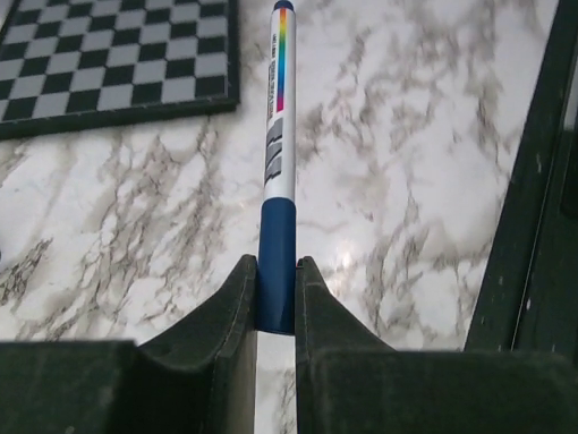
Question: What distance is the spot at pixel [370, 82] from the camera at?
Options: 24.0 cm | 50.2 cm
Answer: 50.2 cm

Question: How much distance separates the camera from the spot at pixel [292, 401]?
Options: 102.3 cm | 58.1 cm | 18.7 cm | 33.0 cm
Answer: 33.0 cm

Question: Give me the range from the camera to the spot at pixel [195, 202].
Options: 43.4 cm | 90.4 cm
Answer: 43.4 cm

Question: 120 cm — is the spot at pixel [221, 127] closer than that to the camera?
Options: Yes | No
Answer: Yes

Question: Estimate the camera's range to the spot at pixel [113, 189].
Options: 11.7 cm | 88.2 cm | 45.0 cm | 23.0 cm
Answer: 45.0 cm

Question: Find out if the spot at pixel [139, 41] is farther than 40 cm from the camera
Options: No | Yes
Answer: Yes

